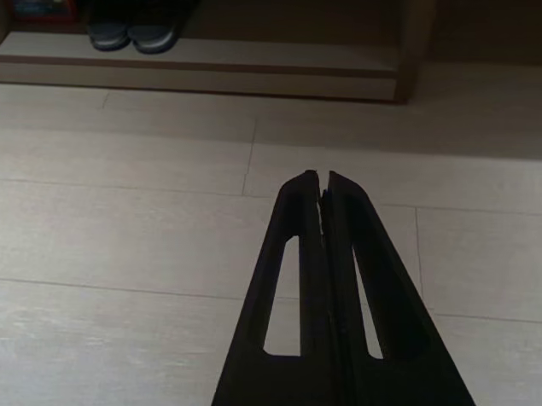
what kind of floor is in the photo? it's a pale floor of wood-look planks or tiles with thin seams.
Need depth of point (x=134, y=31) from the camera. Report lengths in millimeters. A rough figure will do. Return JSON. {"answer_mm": 1076}
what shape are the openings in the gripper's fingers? they're long and narrow, tapering toward the tips.
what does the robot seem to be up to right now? maybe approaching a low shelf
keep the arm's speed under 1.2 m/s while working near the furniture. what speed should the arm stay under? it should stay under 1.2 m/s.
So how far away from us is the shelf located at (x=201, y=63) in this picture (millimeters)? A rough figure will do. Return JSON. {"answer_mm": 1055}
